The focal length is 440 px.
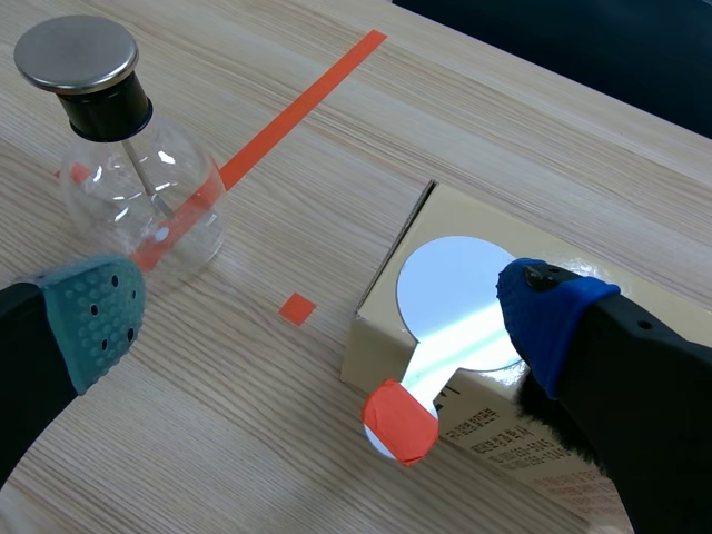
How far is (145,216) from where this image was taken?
24.8 centimetres

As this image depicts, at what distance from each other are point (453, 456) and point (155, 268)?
226 mm

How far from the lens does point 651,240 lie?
1.185ft

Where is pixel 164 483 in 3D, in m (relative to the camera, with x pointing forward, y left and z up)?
(0.242, 0.112, -0.123)

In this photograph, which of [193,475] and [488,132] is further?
[488,132]

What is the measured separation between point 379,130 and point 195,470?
30.4 cm

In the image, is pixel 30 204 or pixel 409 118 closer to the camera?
pixel 30 204

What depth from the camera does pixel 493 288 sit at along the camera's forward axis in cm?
20.3

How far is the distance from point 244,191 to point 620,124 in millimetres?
375

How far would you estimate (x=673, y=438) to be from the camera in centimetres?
6.5

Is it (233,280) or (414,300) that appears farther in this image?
(233,280)

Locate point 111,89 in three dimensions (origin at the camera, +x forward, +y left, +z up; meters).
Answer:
(0.197, 0.115, 0.080)

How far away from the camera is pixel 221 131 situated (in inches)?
14.95

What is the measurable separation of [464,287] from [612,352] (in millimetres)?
124

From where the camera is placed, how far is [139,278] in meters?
0.10

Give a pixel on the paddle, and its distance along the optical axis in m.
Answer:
(451, 306), 0.196 m

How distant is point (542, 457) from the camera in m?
0.20

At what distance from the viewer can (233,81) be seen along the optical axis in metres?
0.41
